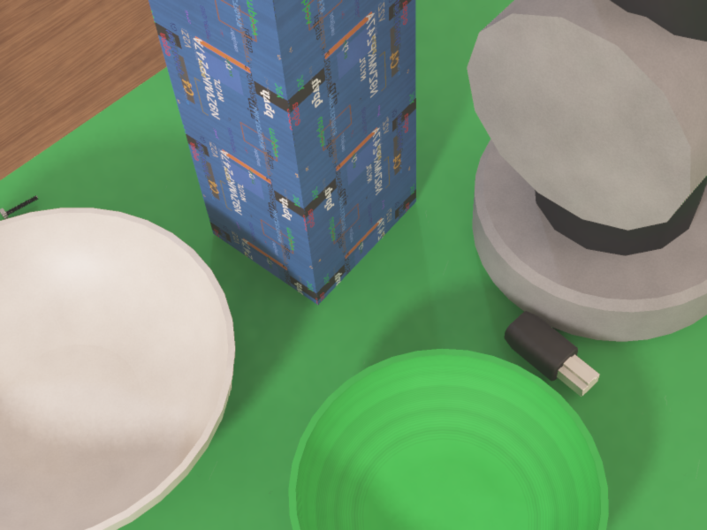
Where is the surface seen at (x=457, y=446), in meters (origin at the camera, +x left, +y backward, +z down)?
(-0.047, -0.480, 0.081)

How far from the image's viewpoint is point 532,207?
0.513 m

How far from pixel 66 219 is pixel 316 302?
12.7 centimetres

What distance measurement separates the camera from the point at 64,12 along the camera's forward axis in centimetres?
197.1

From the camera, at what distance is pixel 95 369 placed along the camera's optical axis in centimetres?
51.1

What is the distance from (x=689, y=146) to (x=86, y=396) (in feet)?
0.964

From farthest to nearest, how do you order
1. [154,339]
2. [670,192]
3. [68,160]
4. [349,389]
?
[68,160], [154,339], [349,389], [670,192]

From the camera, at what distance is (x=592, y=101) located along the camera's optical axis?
0.398 metres

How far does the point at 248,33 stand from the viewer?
0.388 meters

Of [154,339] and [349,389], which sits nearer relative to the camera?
[349,389]

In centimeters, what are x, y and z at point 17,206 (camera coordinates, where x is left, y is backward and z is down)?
(17.8, -56.7, -3.1)

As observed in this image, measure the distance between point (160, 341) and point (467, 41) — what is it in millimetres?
255

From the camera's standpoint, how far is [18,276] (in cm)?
52.2

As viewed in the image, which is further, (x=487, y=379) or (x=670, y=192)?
(x=487, y=379)

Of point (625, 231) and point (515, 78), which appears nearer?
point (515, 78)

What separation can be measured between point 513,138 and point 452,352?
0.320 ft

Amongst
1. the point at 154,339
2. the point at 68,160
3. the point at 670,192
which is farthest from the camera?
the point at 68,160

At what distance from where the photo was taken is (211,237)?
21.87 inches

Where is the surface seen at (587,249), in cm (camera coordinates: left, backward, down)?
(-10.9, -49.8, -0.7)

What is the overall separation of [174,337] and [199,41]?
15.5 centimetres

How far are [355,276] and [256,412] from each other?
8.7 centimetres

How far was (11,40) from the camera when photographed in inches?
76.31

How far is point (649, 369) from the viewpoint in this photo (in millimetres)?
501
